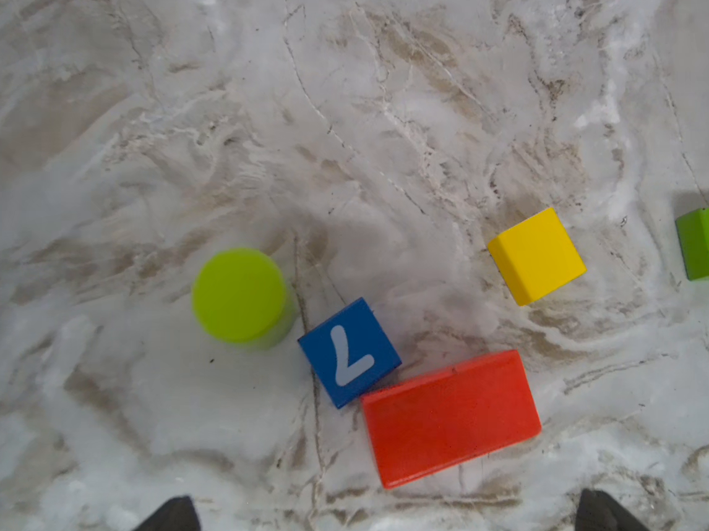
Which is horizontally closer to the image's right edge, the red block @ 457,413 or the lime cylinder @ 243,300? the red block
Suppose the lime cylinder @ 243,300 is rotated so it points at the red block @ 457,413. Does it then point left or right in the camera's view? right
